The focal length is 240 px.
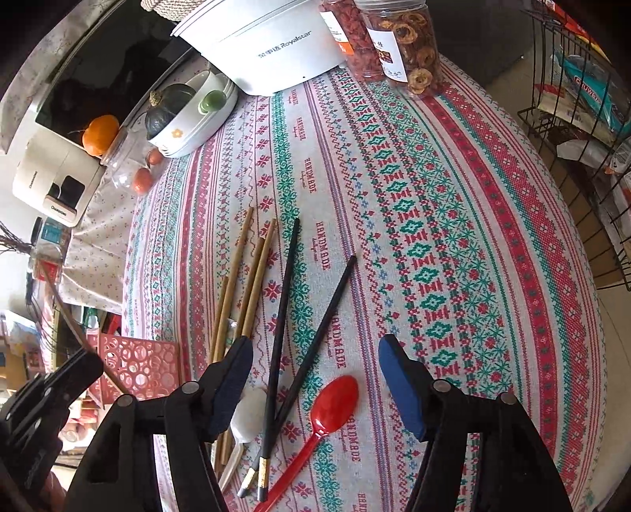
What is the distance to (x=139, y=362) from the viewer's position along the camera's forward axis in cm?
18.2

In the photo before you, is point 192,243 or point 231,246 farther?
point 192,243

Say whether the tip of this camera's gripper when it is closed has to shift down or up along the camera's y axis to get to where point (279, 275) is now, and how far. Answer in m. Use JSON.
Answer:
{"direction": "up", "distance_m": 0.038}

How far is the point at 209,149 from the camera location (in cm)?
29.6

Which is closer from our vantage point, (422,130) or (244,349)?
(244,349)

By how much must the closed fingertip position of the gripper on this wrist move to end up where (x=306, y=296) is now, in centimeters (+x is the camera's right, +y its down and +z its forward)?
(-0.9, -2.2, 4.9)

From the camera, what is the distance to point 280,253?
0.652 ft

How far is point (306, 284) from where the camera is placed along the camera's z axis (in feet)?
0.592

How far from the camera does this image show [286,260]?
191mm

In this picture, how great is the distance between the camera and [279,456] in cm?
15.5

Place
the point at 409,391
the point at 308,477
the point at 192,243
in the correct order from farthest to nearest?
the point at 192,243
the point at 308,477
the point at 409,391

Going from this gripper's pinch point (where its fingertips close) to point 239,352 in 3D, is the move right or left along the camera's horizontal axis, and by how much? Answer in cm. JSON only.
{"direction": "left", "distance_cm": 3.6}

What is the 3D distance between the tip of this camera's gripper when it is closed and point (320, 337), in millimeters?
34

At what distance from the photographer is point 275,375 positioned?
169 mm

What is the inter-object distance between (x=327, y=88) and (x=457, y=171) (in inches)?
7.34

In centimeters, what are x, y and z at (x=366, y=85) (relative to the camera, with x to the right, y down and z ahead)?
(5.4, -21.2, 20.3)

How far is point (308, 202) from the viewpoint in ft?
0.648

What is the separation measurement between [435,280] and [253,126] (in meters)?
0.280

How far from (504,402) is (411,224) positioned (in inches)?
4.98

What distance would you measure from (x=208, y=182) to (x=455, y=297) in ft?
0.979

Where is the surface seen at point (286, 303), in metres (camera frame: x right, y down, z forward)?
(-0.023, 0.020, 0.182)

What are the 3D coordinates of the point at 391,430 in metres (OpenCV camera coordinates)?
(0.047, 0.099, 0.128)

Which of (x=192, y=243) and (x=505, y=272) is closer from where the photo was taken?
(x=505, y=272)

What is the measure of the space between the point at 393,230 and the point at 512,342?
110 mm

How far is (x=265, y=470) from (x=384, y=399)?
0.379ft

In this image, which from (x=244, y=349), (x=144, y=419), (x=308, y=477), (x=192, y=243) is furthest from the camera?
(x=192, y=243)

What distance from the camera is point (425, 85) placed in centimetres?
15.5
